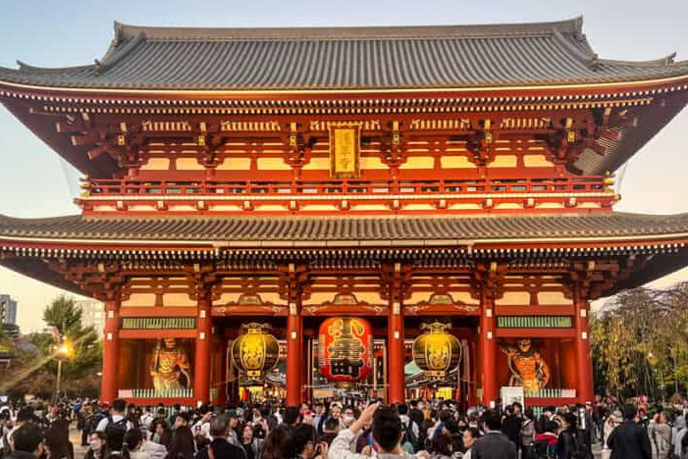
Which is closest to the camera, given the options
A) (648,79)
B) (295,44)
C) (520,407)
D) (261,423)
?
(261,423)

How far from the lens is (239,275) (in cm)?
1987

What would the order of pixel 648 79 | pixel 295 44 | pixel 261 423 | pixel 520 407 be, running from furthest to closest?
pixel 295 44 > pixel 648 79 > pixel 520 407 > pixel 261 423

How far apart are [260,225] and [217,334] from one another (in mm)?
4516

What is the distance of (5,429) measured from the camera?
42.5ft

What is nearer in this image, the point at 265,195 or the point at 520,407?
the point at 520,407

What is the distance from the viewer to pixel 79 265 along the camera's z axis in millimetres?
19154

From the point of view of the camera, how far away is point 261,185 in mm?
20511

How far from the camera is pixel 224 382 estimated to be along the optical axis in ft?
69.3

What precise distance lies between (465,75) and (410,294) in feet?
27.8

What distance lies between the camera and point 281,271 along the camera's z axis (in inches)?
764

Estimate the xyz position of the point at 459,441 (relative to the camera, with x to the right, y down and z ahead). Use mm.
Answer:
(1705, 3128, 9334)

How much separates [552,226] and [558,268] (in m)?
1.64

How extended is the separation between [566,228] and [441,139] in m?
5.10

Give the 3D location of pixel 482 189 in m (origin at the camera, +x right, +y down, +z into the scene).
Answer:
(4.30, -1.22, 20.21)

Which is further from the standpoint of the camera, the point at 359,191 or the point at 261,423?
the point at 359,191

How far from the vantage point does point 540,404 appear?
61.6 ft

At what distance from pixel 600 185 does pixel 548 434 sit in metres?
11.6

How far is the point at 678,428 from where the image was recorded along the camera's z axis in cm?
1414

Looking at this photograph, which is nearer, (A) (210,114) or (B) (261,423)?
(B) (261,423)

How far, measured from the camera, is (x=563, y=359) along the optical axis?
20.1 m

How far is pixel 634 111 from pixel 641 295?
6.31 m

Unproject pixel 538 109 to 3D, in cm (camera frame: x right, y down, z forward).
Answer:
(571, -352, 1929)
